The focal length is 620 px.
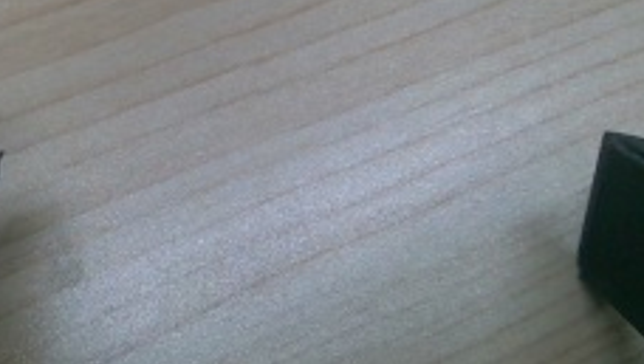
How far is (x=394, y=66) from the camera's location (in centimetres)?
12.0

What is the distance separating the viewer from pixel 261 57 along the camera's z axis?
11.6 centimetres

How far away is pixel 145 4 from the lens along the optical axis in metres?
0.115

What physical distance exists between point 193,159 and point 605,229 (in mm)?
63

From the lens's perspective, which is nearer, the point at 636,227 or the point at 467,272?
the point at 636,227

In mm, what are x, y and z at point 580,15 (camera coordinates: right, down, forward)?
(51, -34, 131)

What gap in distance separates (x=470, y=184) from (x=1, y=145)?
8.4 centimetres

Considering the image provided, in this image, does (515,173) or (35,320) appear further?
(515,173)

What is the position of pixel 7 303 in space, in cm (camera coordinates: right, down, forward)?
(-5.1, 2.0, 9.4)

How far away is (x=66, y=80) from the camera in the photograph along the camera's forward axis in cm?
10.7

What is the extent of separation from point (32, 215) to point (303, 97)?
2.08 inches

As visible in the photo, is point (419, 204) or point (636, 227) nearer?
point (636, 227)

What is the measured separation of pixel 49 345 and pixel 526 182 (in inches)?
3.37

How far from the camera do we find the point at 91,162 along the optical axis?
10.3 centimetres

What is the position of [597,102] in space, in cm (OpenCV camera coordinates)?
(5.1, -1.5, 12.5)

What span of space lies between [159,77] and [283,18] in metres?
0.028

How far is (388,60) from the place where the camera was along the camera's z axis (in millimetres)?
120

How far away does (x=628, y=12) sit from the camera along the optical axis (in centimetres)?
13.3

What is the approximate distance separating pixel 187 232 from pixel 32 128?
0.112 ft

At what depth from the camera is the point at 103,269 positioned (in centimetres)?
9.8

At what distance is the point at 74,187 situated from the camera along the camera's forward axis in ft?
0.333
